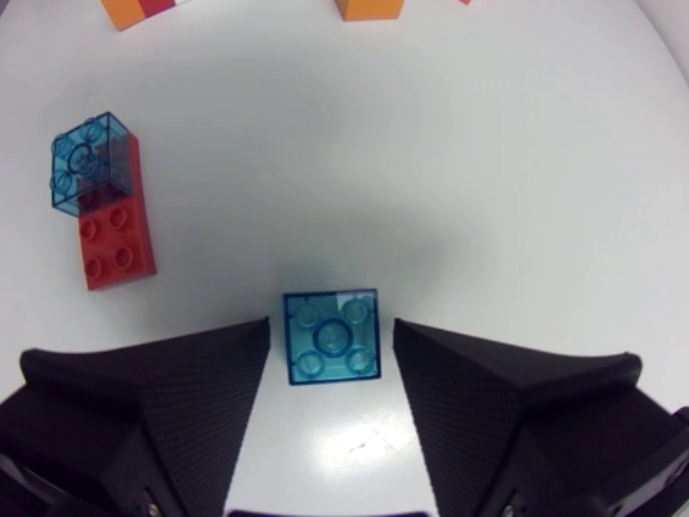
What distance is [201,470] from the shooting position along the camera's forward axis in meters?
0.068

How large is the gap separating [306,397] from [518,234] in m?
0.118

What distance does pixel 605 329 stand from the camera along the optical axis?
5.63 inches

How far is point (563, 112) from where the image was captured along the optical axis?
0.153m

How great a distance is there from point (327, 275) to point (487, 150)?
96 mm

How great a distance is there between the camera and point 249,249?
0.402 feet

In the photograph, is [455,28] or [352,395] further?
[455,28]

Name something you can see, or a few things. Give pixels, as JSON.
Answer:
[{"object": "clear blue brick", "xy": [330, 338]}]

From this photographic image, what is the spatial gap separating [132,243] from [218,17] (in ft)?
0.413

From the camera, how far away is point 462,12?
151 millimetres

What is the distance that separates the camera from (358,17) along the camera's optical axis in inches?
5.39

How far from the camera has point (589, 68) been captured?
165 mm

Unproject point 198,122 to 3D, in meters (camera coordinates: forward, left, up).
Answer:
(0.124, 0.064, 0.059)

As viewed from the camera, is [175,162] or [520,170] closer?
[175,162]

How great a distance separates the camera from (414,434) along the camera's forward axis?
0.407ft

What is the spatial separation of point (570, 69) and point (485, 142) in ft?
0.396

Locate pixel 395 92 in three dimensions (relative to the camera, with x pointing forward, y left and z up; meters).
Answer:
(0.138, -0.024, 0.077)

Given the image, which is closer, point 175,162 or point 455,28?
point 175,162
